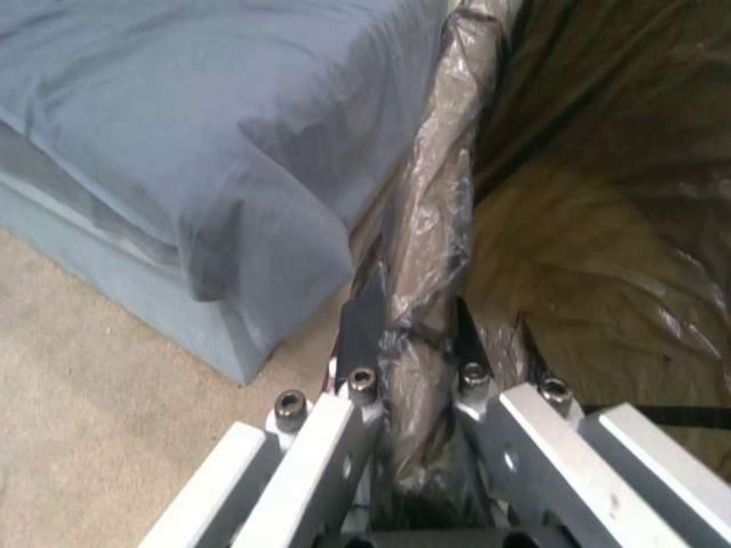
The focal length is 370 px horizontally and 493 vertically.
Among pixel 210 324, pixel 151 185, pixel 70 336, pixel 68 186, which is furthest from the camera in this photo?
pixel 70 336

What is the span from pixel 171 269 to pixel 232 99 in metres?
0.15

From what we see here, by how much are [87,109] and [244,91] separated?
164 mm

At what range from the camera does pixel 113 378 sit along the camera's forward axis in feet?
1.82

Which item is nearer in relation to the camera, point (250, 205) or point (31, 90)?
point (250, 205)

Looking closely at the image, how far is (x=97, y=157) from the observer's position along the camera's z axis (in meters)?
0.36

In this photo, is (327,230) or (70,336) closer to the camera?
(327,230)

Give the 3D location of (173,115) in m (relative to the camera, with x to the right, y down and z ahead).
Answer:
(-0.195, -0.124, 0.378)

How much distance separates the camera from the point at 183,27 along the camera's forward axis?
539 millimetres

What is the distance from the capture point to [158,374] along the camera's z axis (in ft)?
1.84

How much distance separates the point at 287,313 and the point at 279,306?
1.3 centimetres

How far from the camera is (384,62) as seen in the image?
0.57 m

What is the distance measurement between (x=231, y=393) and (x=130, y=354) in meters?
0.18

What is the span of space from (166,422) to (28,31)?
466 mm

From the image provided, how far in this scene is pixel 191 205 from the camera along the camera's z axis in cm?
33.4

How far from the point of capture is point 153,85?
422 mm

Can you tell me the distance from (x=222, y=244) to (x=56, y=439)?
0.36 meters

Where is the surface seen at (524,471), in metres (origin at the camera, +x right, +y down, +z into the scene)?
(0.035, 0.032, 0.084)

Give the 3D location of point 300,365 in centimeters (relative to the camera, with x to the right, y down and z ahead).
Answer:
(-9.9, 9.9, 56.5)

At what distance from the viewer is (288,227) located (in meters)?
0.38

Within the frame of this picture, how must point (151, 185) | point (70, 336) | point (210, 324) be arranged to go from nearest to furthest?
point (151, 185)
point (210, 324)
point (70, 336)

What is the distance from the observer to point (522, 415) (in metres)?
0.08

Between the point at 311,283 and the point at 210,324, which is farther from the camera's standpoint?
the point at 210,324
